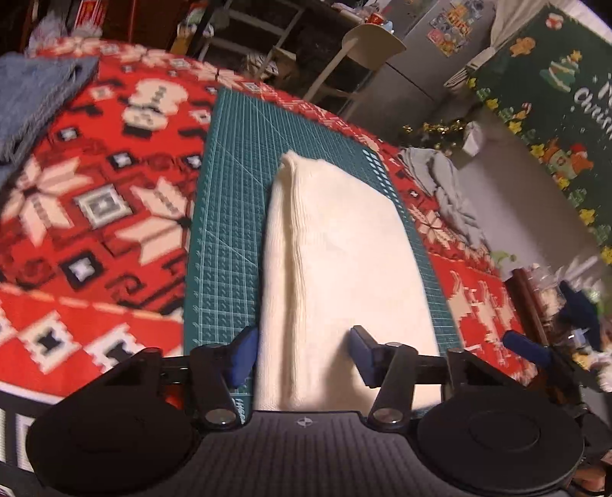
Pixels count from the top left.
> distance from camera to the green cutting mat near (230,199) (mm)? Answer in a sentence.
The depth of the green cutting mat near (230,199) is 222 millimetres.
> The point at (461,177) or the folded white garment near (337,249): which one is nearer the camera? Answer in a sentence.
Depth-wise, of the point at (461,177) and the folded white garment near (337,249), the nearer is the folded white garment near (337,249).
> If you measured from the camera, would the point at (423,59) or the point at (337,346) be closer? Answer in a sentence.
Of the point at (337,346) and the point at (423,59), the one nearer the lens is the point at (337,346).
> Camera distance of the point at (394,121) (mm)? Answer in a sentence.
From the lens, the point at (394,121) is about 1570 millimetres away.
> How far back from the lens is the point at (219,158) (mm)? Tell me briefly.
The point at (219,158) sits 243 millimetres from the camera.
